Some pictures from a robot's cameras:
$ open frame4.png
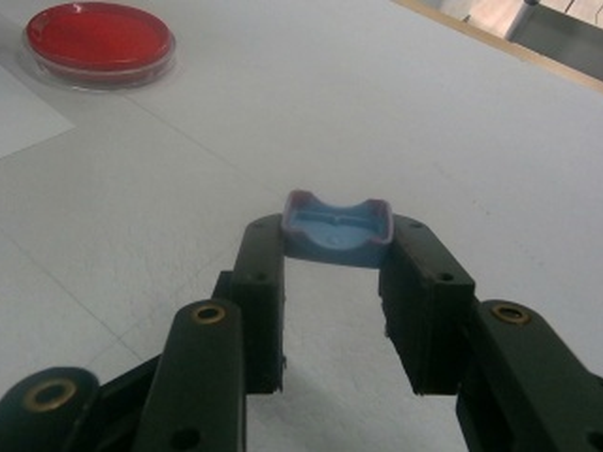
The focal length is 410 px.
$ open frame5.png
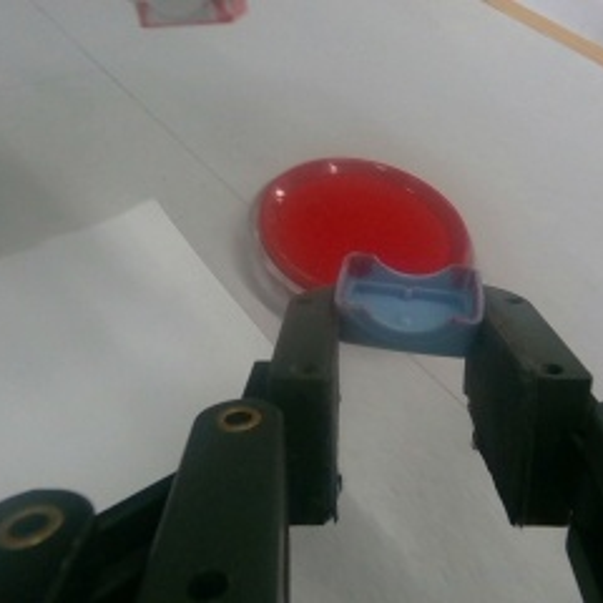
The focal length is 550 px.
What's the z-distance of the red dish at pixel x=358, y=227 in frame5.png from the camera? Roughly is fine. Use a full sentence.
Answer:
The z-distance from the camera to the red dish at pixel x=358, y=227 in frame5.png is 193 millimeters.
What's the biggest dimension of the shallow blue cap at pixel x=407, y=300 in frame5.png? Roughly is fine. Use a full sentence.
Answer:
From one end to the other, the shallow blue cap at pixel x=407, y=300 in frame5.png is roughly 23 millimeters.
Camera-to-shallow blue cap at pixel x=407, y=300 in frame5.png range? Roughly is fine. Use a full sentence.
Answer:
The distance between the lens and the shallow blue cap at pixel x=407, y=300 in frame5.png is 85 millimeters.
